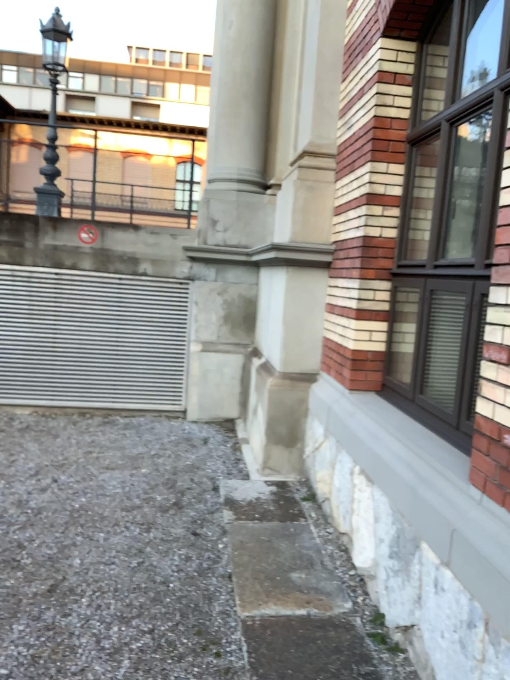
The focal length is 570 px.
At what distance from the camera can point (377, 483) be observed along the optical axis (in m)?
3.06

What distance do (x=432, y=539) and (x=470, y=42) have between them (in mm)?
3180

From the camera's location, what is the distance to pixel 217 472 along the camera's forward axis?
15.5 feet

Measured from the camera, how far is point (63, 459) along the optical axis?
4.80 m

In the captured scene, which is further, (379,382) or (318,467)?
(318,467)

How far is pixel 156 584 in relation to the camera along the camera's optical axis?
3004 millimetres

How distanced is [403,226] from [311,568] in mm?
2278

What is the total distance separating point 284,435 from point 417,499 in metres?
2.31

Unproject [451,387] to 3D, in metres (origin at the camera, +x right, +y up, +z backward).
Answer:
(1.14, -0.32, -3.28)

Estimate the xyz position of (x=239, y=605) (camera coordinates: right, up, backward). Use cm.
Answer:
(-7, -136, -283)

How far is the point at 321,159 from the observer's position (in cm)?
463

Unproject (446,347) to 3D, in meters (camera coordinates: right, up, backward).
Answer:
(1.24, -0.10, -3.67)

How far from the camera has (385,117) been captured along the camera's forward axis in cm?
373

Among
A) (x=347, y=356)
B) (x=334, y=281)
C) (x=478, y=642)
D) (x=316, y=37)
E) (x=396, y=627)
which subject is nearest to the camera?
(x=478, y=642)

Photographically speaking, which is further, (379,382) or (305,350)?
(305,350)

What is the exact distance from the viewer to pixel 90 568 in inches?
123

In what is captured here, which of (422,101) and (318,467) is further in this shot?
(318,467)

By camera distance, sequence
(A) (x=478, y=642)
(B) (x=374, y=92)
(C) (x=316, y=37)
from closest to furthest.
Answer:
(A) (x=478, y=642)
(B) (x=374, y=92)
(C) (x=316, y=37)

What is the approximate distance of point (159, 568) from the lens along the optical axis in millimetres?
3164

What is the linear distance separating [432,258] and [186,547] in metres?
2.50

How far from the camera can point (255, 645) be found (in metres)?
2.54

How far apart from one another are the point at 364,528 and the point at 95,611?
148 cm

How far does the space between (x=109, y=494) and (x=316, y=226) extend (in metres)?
2.63
